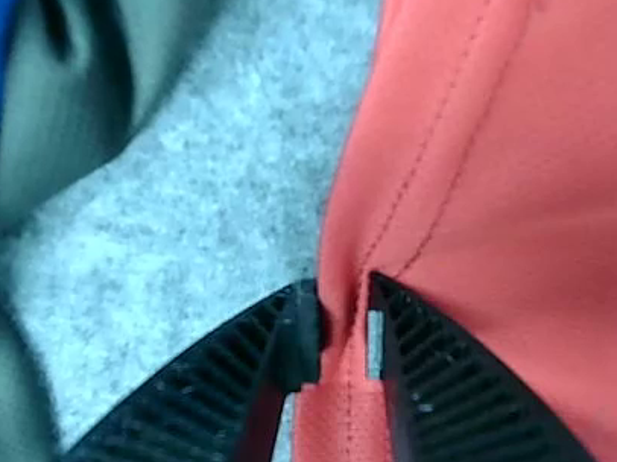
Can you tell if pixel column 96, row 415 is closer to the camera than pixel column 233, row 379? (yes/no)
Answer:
No
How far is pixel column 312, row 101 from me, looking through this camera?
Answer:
4.2 in
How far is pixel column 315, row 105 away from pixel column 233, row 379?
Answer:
1.7 in
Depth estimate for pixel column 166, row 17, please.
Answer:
3.7 in
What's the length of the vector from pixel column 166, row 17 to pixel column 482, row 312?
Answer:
2.6 in
